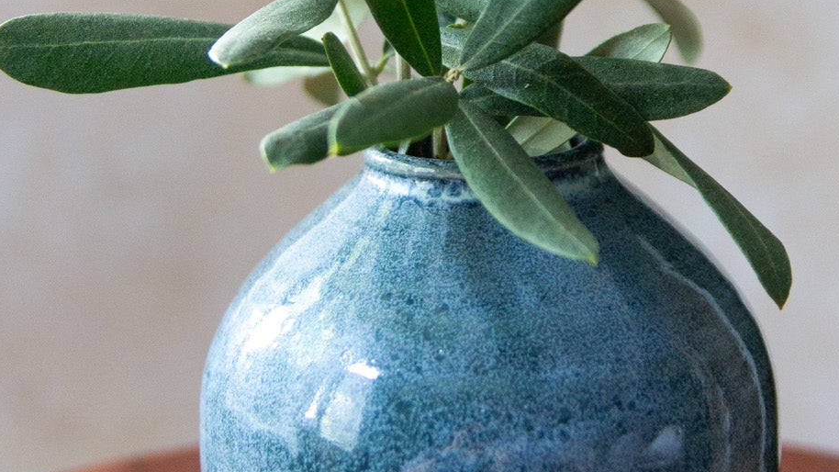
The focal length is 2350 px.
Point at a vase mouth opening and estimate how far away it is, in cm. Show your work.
Location: (453, 173)
Edges: (364, 168), (602, 156)
Size in the image = sqrt((602 - 364)**2 + (168 - 156)**2) = 238 px
True size ~ 4.3 cm
Depth = focal length * true size / size in the image = 2350 * 4.3 / 238 = 42.5 cm
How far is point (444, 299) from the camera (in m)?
0.404
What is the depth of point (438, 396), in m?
0.395
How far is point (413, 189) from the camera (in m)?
0.417
